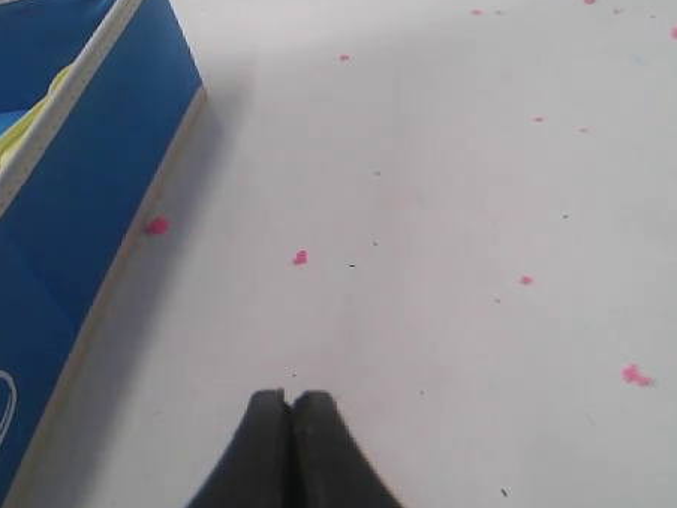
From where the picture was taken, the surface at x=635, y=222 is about 302 mm away.
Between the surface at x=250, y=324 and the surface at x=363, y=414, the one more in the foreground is the surface at x=363, y=414.
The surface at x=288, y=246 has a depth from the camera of 335 mm.
